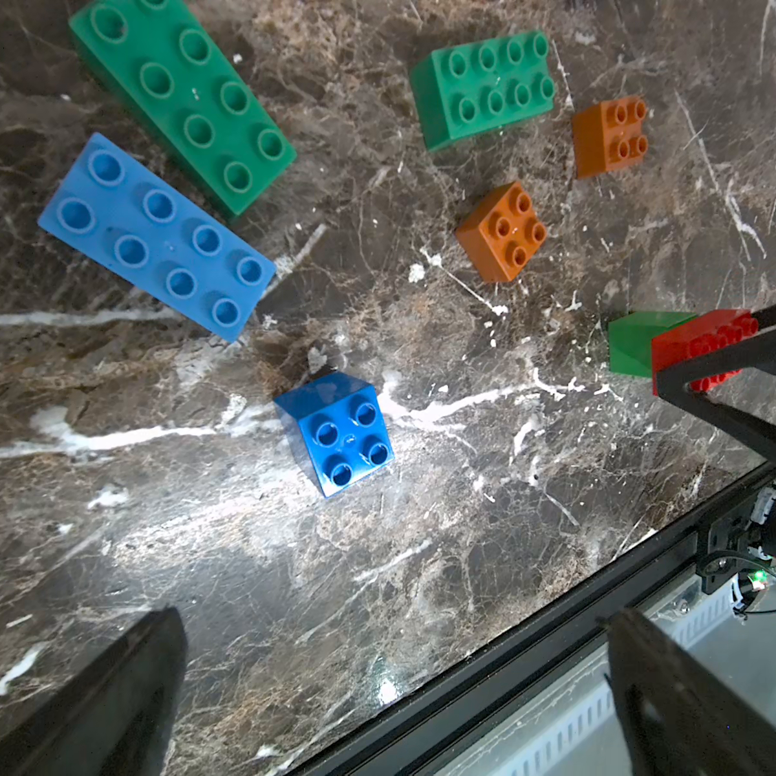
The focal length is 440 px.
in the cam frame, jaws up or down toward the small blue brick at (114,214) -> up
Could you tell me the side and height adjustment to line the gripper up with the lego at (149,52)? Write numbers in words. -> seven centimetres left, eleven centimetres up
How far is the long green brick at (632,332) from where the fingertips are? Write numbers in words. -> twenty-five centimetres
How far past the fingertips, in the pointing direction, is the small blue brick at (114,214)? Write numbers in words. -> eight centimetres
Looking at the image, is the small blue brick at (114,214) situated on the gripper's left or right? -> left
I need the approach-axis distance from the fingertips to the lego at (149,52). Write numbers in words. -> ten centimetres
